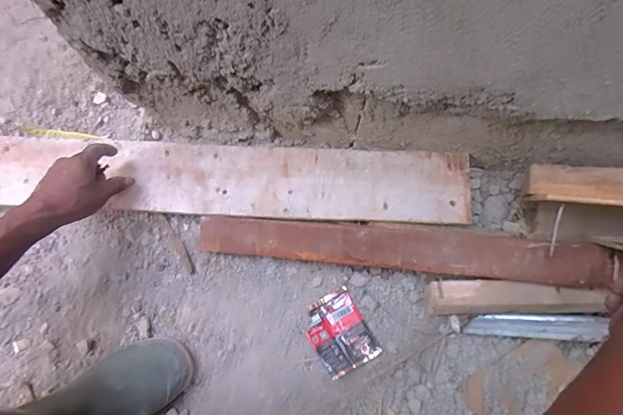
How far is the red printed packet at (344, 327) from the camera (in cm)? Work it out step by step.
Opposite edges: (319, 299), (358, 367)
True span ~ 11.9 cm
Apparent span = sqrt((358 - 319)**2 + (367 - 299)**2) = 78 px
Focal length ~ 380 px
Distance = focal length * true span / apparent span = 380 * 11.9 / 78 = 58.0 cm
